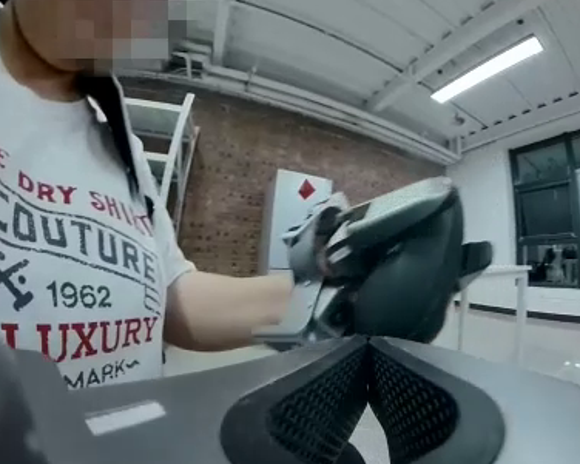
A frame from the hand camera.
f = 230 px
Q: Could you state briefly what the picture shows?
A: The picture shows a person in a printed white T-shirt reaching toward a dark and grey device in a room, seen from just behind a pair of gripper fingers.
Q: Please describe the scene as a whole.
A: A person in a white T-shirt with red and dark lettering stands at the left, with an arm extended toward a dark and grey device in the middle of the view. Two dark, textured gripper fingers are visible at the bottom edge. Behind them are a brick wall, a white cabinet bearing a red diamond shape, and a window on the right.
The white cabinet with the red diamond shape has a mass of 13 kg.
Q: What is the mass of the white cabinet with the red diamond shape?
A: The mass of the white cabinet is 13 kg.
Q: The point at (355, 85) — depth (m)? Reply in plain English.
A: Close to 2.48 m.
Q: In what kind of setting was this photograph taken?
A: An indoor room with a brick wall.
